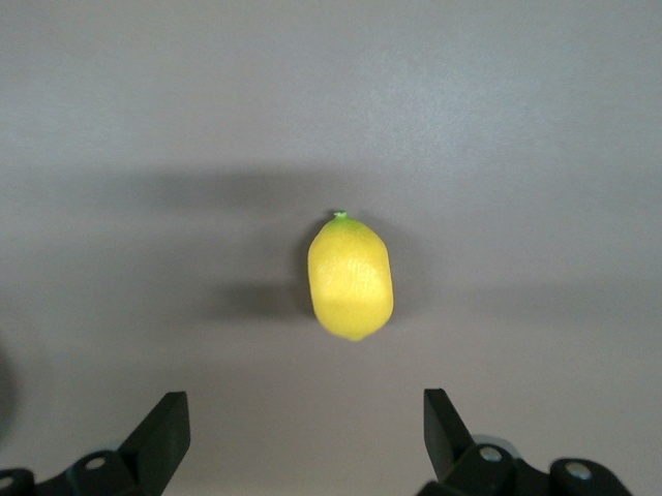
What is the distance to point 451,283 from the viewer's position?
0.32m

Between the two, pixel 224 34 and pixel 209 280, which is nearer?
pixel 224 34

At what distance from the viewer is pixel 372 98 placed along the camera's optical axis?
289mm

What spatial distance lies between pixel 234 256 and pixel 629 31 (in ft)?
1.07

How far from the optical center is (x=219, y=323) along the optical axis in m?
0.34

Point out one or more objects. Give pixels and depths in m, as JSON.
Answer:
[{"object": "lemon", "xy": [351, 277], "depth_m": 0.262}]

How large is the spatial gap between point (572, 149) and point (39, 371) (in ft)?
1.57

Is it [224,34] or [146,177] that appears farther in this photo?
[146,177]

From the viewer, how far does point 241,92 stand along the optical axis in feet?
0.96

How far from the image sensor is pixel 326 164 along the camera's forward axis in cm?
30.2

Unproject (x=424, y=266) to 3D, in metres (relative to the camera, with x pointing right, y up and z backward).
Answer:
(0.072, -0.013, -0.317)

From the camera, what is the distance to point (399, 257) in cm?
31.6

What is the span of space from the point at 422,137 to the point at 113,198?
9.64 inches

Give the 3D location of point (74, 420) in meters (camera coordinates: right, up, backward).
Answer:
(-0.239, -0.158, -0.367)

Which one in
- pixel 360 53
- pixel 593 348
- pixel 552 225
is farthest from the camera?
pixel 593 348

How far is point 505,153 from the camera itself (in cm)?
29.3

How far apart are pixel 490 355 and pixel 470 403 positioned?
4.7 cm

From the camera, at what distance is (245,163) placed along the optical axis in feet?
1.00
